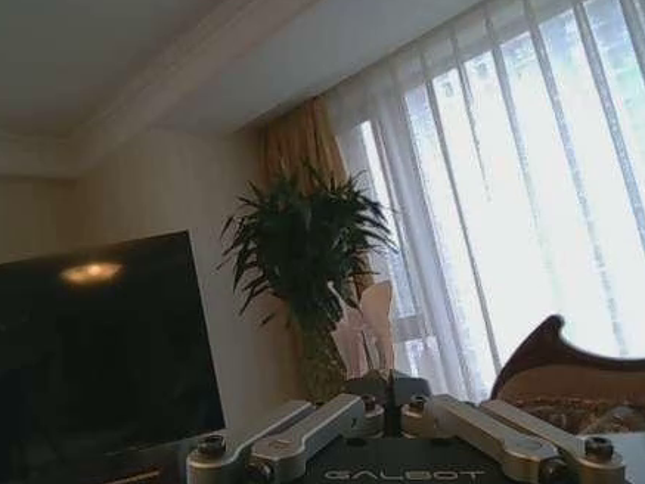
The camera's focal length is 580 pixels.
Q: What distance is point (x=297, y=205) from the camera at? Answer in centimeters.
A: 221.1 cm.
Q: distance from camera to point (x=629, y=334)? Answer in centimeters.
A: 226.5 cm.
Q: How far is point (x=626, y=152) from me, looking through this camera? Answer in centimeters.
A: 227.6 cm.
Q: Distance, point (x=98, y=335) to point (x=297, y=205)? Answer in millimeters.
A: 1065 mm.
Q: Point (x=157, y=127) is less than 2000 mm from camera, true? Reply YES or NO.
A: NO.
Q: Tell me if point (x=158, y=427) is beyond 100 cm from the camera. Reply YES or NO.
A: YES.
